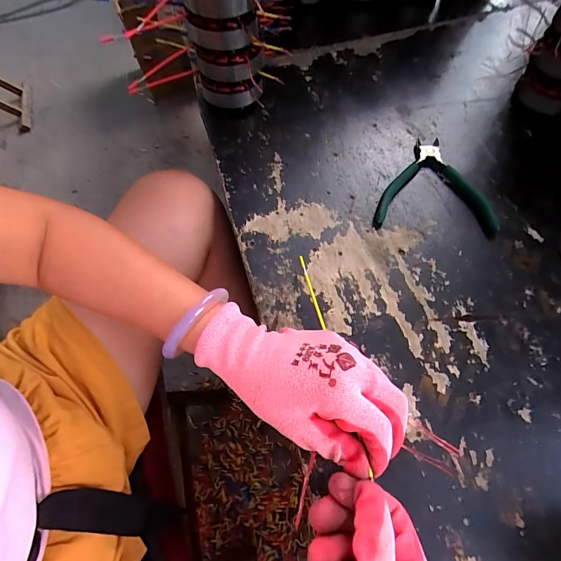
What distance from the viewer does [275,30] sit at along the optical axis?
0.461m

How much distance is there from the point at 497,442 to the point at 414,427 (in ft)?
0.222

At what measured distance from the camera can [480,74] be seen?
48.1cm

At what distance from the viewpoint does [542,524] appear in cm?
26.0

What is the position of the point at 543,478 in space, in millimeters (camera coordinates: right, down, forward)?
(208, 157, 275)

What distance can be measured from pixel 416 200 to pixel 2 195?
400mm

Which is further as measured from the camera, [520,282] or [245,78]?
[245,78]

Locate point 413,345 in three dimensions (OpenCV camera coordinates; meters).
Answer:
(0.126, 0.061, 0.329)

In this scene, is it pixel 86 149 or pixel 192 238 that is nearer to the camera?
pixel 192 238

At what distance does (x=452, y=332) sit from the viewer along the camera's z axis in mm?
333

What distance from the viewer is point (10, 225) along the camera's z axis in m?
0.253

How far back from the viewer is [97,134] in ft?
4.576

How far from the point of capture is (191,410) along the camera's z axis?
2.746ft

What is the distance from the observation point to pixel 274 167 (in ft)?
1.440

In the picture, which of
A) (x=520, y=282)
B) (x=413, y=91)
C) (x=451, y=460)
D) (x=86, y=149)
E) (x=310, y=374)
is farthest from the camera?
(x=86, y=149)

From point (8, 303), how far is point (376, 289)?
111.7 cm

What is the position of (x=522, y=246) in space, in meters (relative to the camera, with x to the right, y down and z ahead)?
(0.262, -0.037, 0.377)

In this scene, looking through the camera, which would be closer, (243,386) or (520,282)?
(243,386)

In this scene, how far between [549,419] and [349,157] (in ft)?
1.133

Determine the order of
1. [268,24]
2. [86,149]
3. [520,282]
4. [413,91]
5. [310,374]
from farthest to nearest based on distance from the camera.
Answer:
1. [86,149]
2. [413,91]
3. [268,24]
4. [520,282]
5. [310,374]

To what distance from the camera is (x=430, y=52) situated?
21.55 inches

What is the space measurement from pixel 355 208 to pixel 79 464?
1.254 ft

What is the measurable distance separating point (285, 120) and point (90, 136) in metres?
1.257
